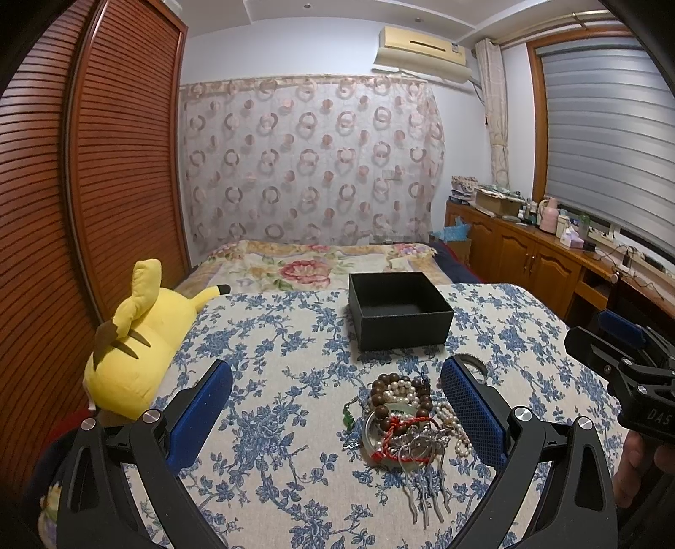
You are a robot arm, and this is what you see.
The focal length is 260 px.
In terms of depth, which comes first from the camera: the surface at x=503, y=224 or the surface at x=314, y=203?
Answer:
surface at x=503, y=224
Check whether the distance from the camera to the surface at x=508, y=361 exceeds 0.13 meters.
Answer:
Yes
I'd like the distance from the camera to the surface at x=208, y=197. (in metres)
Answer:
1.95
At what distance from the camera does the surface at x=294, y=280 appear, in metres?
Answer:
1.18
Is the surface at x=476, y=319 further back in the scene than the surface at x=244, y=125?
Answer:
No
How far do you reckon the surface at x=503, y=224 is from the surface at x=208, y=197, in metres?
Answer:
2.34
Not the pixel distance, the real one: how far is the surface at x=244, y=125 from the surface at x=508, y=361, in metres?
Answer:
2.27
